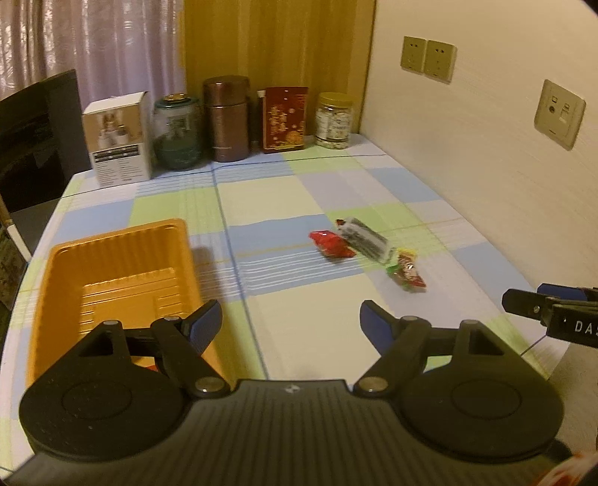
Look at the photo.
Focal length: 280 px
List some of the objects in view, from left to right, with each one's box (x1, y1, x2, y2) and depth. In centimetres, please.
1. orange plastic basket: [27, 219, 202, 386], 35.3 cm
2. white cardboard box: [83, 92, 152, 187], 45.8 cm
3. green glass jar: [153, 93, 201, 170], 53.8 cm
4. brown metal canister: [203, 75, 250, 162], 54.7 cm
5. red paper packet: [262, 87, 308, 153], 60.0 cm
6. red wrapped candy: [309, 230, 356, 258], 37.8 cm
7. plastic jar yellow lid: [318, 92, 353, 108], 63.8 cm
8. clear plastic snack packet: [336, 218, 394, 264], 39.8 cm
9. red wrapped candy: [386, 249, 426, 290], 35.5 cm
10. wall socket: [400, 37, 426, 73], 51.5 cm
11. wall socket: [423, 40, 457, 82], 44.0 cm

